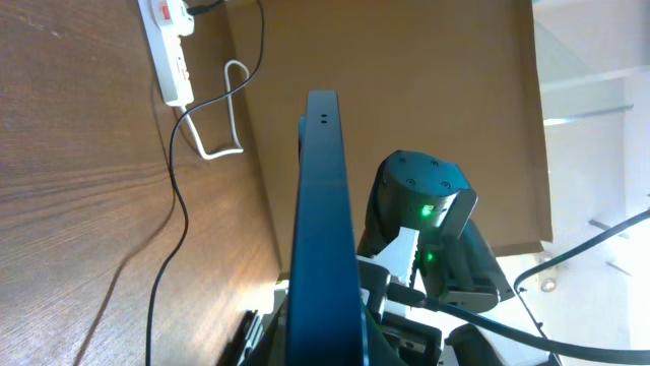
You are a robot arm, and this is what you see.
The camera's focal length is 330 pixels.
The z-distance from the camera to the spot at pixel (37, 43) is 29.2 centimeters.
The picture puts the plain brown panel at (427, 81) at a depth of 86.4 centimeters.
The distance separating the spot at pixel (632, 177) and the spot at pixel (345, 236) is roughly 279.4 centimeters.
